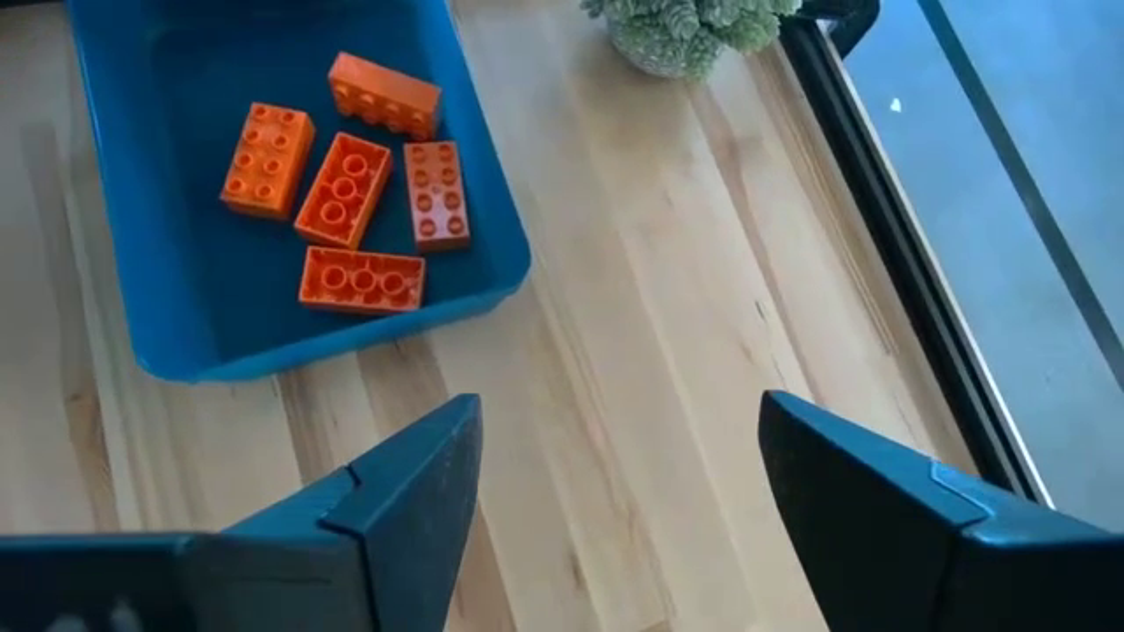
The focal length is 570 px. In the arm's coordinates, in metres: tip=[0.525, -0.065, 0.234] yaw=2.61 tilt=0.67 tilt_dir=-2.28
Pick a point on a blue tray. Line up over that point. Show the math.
Blue tray: at (194, 58)
Where the gripper would land: (532, 467)
Gap right in the picture ≈ -0.224 m
Gap up in the picture ≈ 0.247 m
Picture right, in the arm's axes = (cos(yaw), sin(yaw)) = (cos(2.61), sin(2.61)) = (-0.862, 0.507)
Picture up, in the arm's axes = (-sin(yaw), cos(yaw)) = (-0.507, -0.862)
Move = gap right · picture right + gap up · picture up = -0.224 · (-0.862, 0.507) + 0.247 · (-0.507, -0.862) = (0.068, -0.326) m
Goal = tip + move = (0.525, -0.065) + (0.068, -0.326) = (0.593, -0.391) m
Length of the move = √(0.068² + (-0.326)²) = 0.333 m
Lined up to begin with (within 0.02 m)? 0.333 ≥ 0.02, so no
